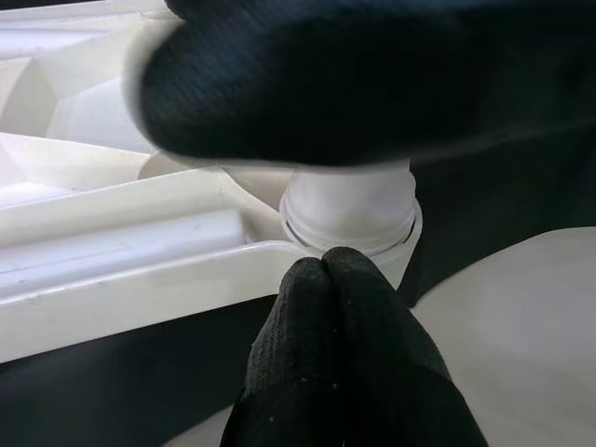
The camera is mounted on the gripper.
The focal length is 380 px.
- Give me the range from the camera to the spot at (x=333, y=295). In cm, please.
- Approximately 7.7 cm.
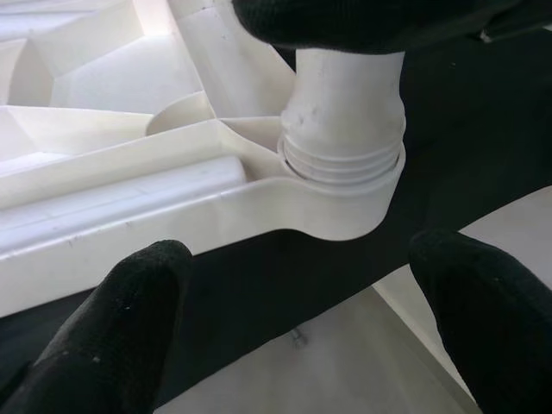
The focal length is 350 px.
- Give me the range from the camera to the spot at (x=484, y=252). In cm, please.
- Approximately 7.9 cm.
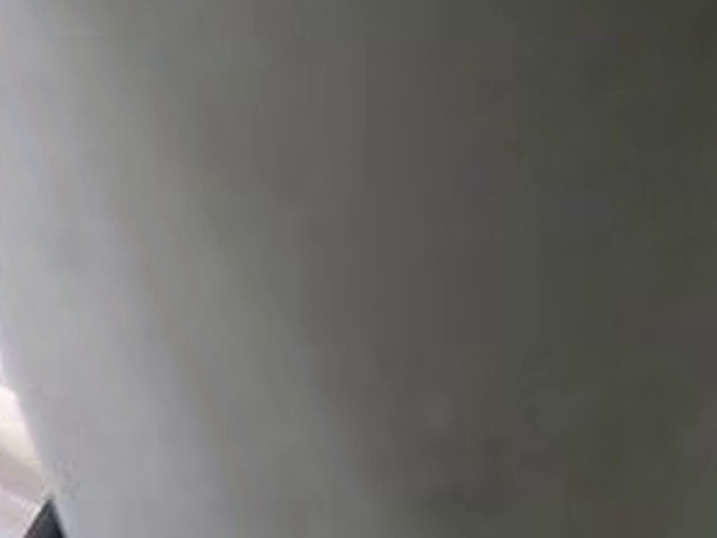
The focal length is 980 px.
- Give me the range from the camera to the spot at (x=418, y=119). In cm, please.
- Approximately 4.5 cm.
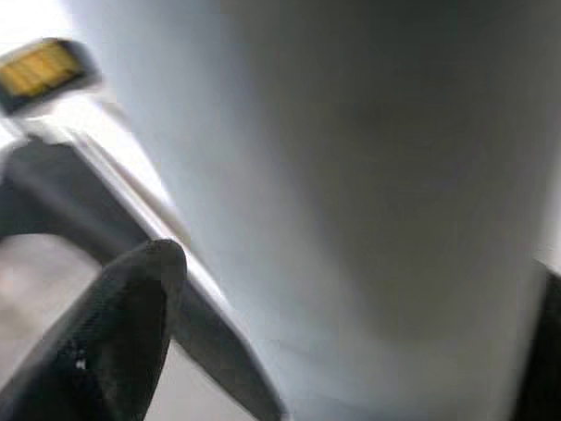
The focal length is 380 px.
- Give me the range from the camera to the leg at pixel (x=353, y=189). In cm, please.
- Approximately 4.1 cm.
